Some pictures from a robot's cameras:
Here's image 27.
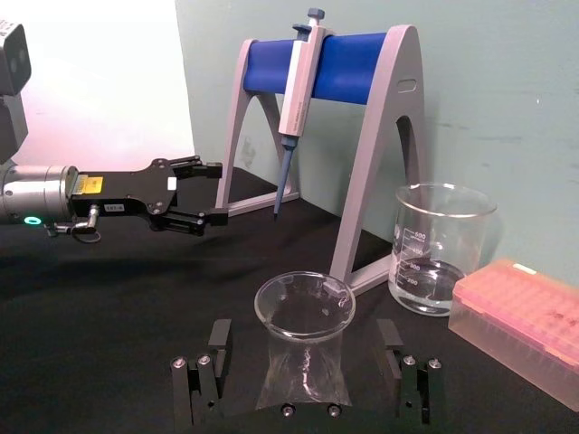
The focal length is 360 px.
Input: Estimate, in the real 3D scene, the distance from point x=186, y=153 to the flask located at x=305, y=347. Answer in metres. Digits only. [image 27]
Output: 1.031
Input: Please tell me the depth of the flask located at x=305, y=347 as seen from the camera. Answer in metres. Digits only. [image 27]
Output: 0.146
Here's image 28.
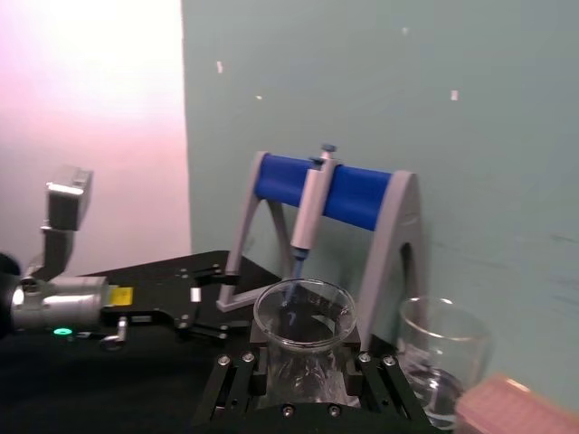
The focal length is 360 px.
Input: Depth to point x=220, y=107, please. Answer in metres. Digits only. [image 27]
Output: 0.874
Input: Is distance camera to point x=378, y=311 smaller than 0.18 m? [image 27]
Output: No.
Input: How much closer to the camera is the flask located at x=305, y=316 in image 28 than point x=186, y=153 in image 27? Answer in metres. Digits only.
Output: 0.918
